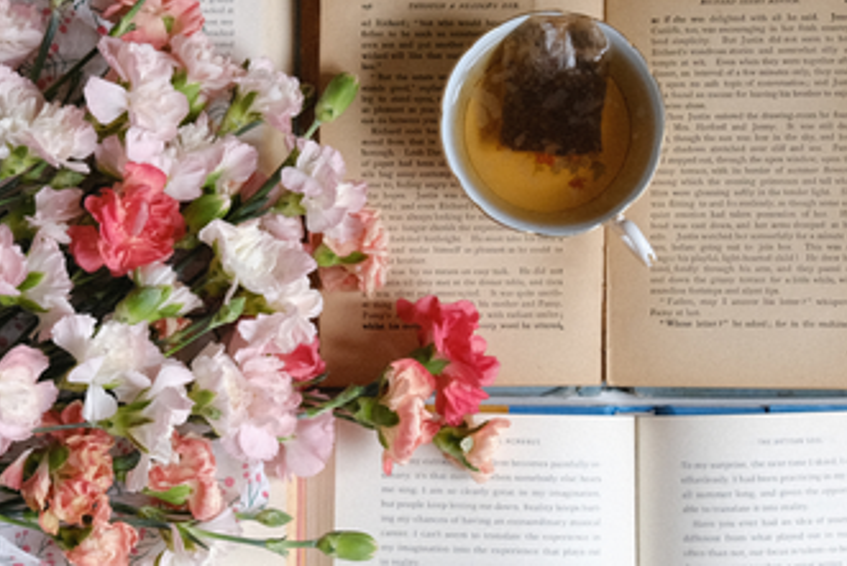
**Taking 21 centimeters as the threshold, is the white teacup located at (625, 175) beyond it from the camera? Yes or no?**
yes

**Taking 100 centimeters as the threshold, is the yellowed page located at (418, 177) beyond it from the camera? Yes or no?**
no

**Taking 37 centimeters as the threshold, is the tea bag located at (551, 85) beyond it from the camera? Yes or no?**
yes

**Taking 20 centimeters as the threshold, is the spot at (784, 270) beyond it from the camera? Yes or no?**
yes

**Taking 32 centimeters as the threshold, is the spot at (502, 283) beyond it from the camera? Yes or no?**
yes

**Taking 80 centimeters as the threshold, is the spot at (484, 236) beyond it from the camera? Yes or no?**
no

